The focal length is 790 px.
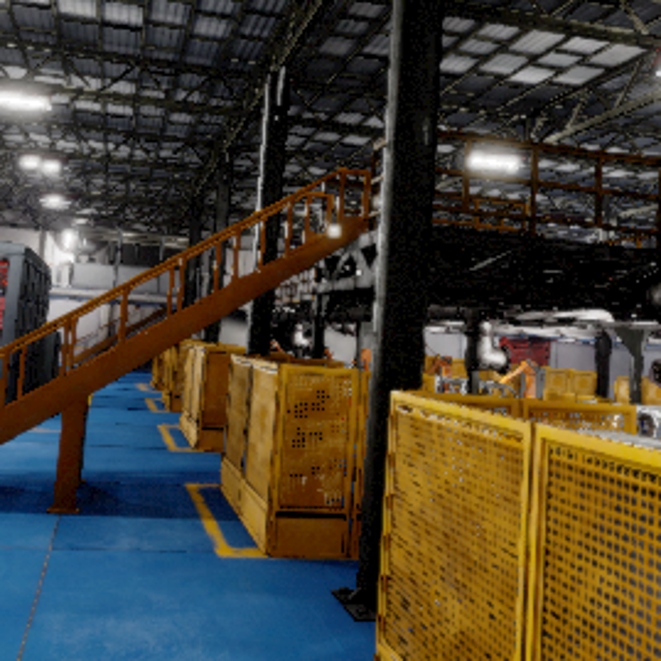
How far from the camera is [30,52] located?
18.6m

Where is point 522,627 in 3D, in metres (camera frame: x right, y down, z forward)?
(0.88, 1.37, 3.94)

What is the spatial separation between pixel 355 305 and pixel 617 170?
10.8m

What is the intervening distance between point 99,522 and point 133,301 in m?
27.2

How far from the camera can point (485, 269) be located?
34.8 ft

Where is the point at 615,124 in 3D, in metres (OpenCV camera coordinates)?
(7.82, -5.84, 21.96)

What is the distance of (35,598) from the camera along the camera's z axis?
7395 mm

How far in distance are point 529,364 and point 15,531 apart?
16958 millimetres

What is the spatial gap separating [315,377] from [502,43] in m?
10.2

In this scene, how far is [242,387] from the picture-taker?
1224 cm

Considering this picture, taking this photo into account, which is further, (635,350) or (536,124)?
(536,124)

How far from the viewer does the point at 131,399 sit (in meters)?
28.2

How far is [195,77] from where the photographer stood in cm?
1983

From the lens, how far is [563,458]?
3.72 meters

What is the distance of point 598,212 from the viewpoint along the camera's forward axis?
1119 centimetres

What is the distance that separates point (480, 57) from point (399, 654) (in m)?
14.5

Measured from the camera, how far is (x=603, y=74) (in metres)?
18.0

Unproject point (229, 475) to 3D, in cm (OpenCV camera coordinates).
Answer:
(-165, 222, 1264)

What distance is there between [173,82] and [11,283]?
6806mm
